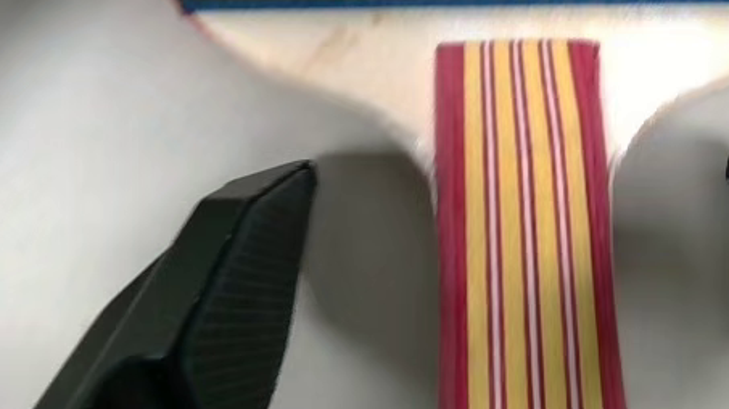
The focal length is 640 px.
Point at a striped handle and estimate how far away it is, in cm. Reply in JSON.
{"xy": [522, 255], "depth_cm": 8.6}
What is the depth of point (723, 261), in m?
0.10
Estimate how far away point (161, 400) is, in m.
0.06
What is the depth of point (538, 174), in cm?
9.0
